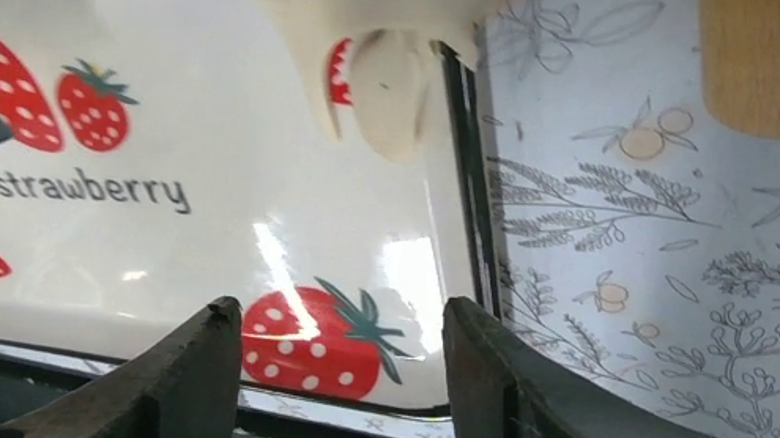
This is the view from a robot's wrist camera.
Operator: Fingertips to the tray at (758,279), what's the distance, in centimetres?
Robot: roughly 14 centimetres
